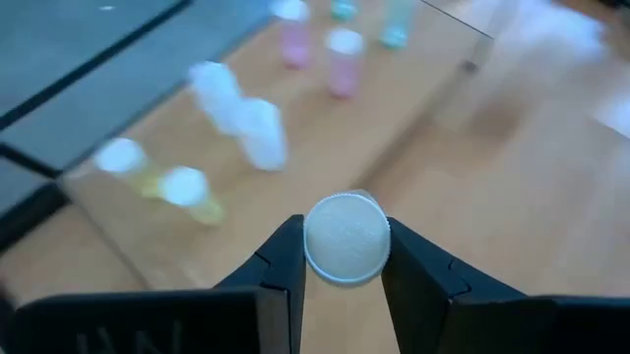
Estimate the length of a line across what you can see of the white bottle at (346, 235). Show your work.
Physical size ~ 2.8 cm
Edge pixels: (346, 191), (346, 285)
Apparent size = 285 - 191 = 94 px
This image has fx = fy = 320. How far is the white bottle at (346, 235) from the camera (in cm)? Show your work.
Distance = focal length * physical size / apparent size = 320 * 2.8 / 94 = 9.5 cm
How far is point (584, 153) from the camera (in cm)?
33.7
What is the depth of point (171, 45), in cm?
152.4
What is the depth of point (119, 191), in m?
0.274
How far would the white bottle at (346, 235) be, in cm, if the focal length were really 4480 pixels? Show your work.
Distance = focal length * physical size / apparent size = 4480 * 2.8 / 94 = 133.4 cm
